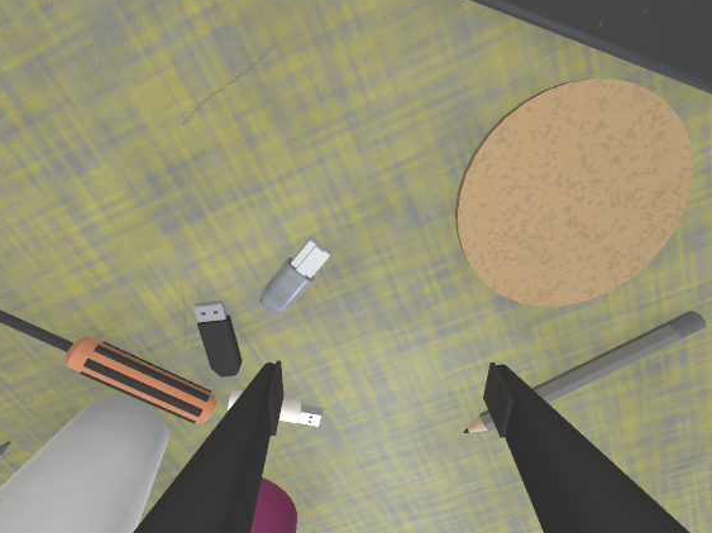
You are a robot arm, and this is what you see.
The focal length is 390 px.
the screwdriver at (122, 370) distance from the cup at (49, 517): 6.3 centimetres
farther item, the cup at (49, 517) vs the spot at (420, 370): the spot at (420, 370)
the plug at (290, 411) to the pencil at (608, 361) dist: 17.1 centimetres
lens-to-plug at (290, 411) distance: 21.2 centimetres
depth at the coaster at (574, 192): 17.6 centimetres
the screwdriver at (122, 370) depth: 19.1 centimetres
